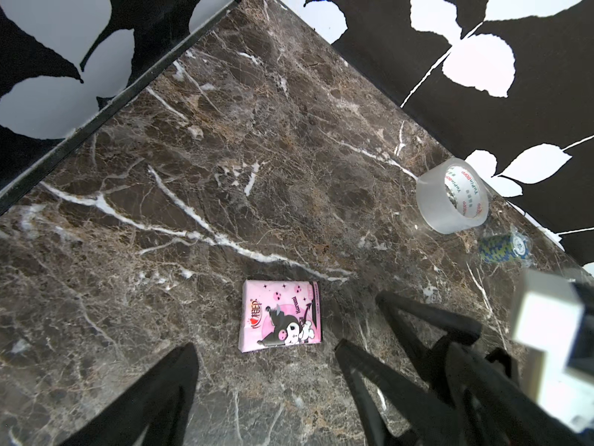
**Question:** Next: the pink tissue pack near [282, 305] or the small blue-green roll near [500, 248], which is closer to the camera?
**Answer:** The pink tissue pack

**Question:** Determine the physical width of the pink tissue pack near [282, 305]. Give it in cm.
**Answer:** About 6.8 cm

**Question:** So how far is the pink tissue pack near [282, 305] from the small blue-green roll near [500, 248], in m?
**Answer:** About 0.338 m

